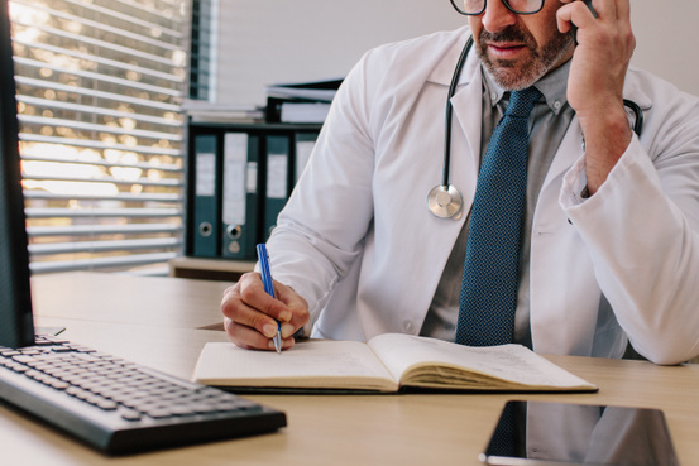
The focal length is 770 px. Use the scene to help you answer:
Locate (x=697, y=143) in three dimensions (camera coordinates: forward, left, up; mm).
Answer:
(1329, -608, 157)

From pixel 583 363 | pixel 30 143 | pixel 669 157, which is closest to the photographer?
pixel 583 363

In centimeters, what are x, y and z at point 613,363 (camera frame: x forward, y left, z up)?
(104, -36, -18)

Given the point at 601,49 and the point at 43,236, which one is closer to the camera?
the point at 601,49

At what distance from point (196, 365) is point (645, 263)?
617 mm

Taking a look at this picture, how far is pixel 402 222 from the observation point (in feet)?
4.66

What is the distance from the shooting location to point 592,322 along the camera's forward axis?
128 cm

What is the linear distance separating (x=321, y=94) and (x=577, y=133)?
1.15 metres

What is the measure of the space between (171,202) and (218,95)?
498 millimetres

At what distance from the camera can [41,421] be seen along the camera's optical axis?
2.22 ft

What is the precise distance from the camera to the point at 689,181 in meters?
1.26

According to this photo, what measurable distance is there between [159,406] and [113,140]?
2.10 meters

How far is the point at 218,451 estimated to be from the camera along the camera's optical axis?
24.3 inches

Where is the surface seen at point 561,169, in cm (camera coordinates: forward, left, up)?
(132, -37, 11)

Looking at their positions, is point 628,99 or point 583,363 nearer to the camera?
point 583,363

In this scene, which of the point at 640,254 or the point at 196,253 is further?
the point at 196,253

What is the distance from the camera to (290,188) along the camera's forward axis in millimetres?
2347

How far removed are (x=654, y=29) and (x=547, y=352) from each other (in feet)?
5.29

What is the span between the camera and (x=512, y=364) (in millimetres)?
940

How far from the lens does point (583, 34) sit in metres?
1.17

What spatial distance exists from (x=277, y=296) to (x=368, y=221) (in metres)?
0.52

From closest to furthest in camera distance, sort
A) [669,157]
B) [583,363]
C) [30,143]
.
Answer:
[583,363]
[669,157]
[30,143]

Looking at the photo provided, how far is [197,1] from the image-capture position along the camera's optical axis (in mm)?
3038
